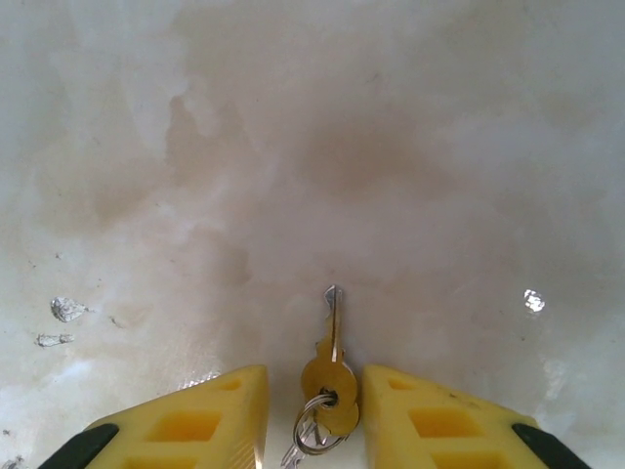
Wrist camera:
| distance from camera to the spot at pixel x=323, y=25 | 7.9 cm. |
| the key at pixel x=332, y=360 depth estimate | 8.9 cm. |
| the spot at pixel x=281, y=366 camera range | 9.3 cm. |
| measured distance the spot at pixel x=384, y=135 to the key at pixel x=332, y=360 | 5.2 cm. |
| viewer distance to the spot at pixel x=65, y=211 | 9.3 cm. |
| the spot at pixel x=593, y=67 range from camera | 7.4 cm. |
| range the spot at pixel x=446, y=105 to the spot at pixel x=65, y=211 | 9.2 cm. |
| dist the spot at pixel x=333, y=45 to the spot at pixel x=593, y=67 | 5.1 cm. |
